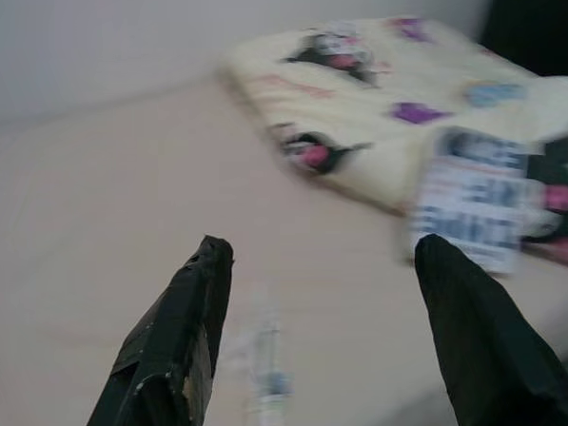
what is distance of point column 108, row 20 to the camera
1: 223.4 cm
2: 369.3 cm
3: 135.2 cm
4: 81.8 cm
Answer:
4
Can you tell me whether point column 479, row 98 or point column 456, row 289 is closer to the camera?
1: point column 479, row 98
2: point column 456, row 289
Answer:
2
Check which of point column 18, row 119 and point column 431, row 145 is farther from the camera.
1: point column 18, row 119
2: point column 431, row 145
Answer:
1
